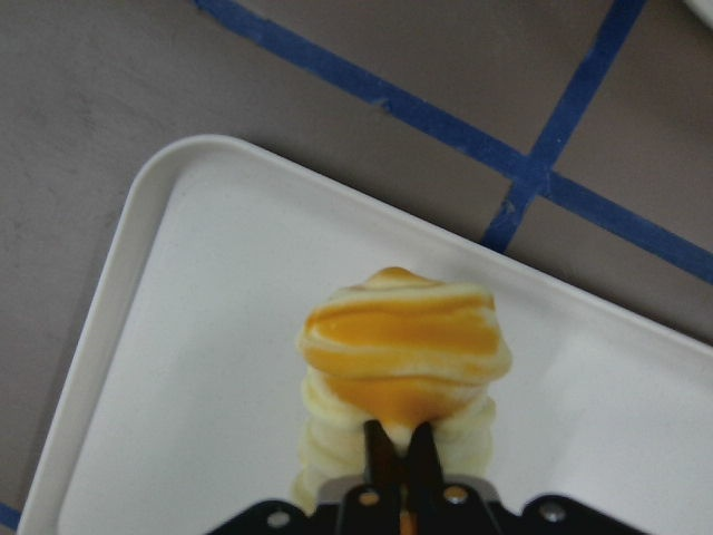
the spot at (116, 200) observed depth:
20.4 centimetres
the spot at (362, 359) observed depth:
14.6 centimetres
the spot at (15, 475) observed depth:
22.9 centimetres
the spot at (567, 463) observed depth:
20.4 centimetres
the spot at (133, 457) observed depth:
22.0 centimetres
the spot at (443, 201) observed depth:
19.3 centimetres
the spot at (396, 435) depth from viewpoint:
14.6 centimetres
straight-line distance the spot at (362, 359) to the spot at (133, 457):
13.4 centimetres
